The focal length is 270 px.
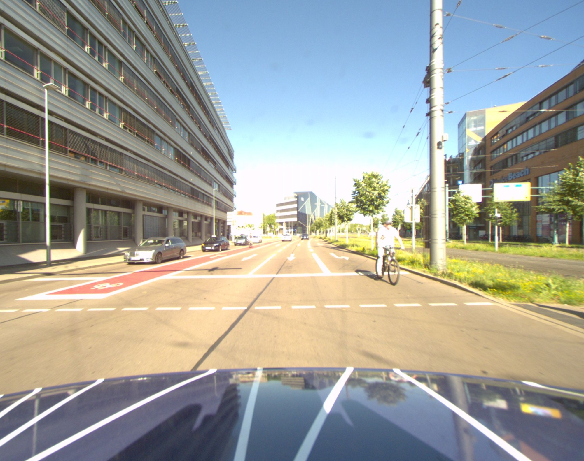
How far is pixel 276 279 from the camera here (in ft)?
32.0

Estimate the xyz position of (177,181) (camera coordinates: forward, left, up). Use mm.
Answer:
(26569, 12157, 5112)

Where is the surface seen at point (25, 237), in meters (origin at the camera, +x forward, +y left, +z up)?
(11.80, 13.48, -0.33)

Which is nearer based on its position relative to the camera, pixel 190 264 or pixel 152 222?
pixel 190 264

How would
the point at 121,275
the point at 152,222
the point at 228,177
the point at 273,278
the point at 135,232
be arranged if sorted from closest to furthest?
the point at 273,278, the point at 121,275, the point at 135,232, the point at 152,222, the point at 228,177

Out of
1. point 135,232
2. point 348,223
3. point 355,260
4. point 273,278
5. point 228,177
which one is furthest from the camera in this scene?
point 228,177

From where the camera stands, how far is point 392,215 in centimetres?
5442

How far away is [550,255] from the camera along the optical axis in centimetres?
2067

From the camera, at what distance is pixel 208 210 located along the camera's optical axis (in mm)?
38138

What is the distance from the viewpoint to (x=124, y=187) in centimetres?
1747

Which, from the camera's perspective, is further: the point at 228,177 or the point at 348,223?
the point at 228,177

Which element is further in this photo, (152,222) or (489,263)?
(152,222)

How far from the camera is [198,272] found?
11.3m

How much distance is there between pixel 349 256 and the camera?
18188 millimetres

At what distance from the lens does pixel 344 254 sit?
20141 millimetres

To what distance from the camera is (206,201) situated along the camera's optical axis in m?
37.3

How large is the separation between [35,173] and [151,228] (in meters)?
12.3

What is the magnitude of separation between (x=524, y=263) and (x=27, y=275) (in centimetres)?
2401

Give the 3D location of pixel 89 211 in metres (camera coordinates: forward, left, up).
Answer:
(15.82, 13.29, 1.21)

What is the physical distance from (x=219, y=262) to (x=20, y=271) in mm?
9046

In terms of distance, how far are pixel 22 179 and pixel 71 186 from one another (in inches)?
82.9

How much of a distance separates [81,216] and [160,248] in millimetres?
5299

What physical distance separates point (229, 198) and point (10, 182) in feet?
147
